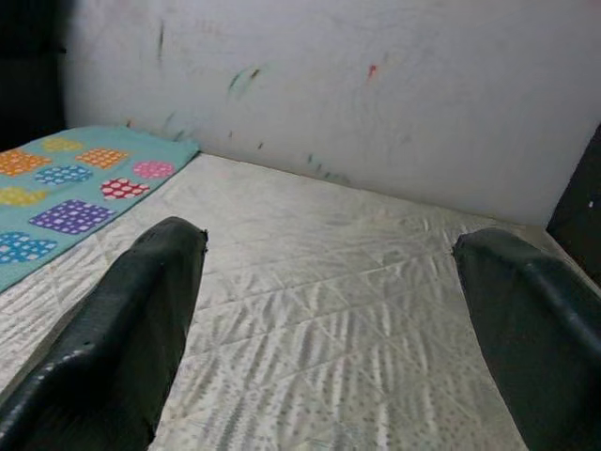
- est. distance pixel (x=269, y=357) to pixel (x=313, y=226) (inches): 17.8
- est. distance pixel (x=137, y=288) to pixel (x=383, y=109) (inches): 48.1
- est. distance pixel (x=411, y=73) to pixel (x=41, y=261) (inches): 41.2
- pixel (x=41, y=261) camera range (inches): 27.4
- pixel (x=184, y=245) depth (inches): 3.3
- camera proximity pixel (x=269, y=357) vs pixel (x=411, y=73): pixel (x=269, y=357)
